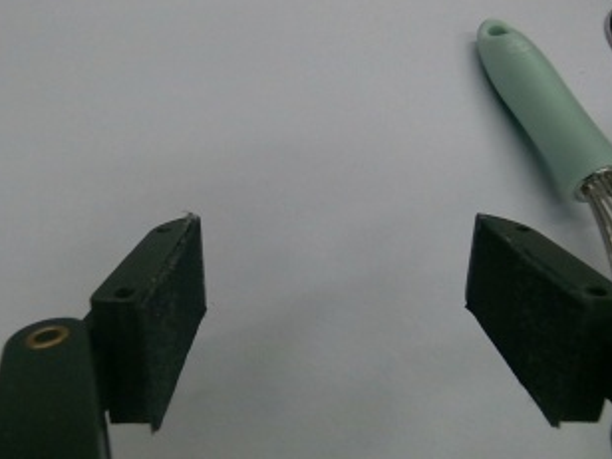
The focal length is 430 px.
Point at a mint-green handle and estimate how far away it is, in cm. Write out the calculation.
Position in the image: (577, 150)
Endpoints: (523, 125), (569, 89)
Apparent span = √((569 − 523)² + (125 − 89)²) = 58 px
Real span ≈ 2.4 cm
Distance = focal length × real span ÷ apparent span = 430 × 2.4 ÷ 58 = 17.8 cm
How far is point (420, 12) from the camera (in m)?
0.262
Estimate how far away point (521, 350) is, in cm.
8.2
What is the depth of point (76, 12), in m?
0.228
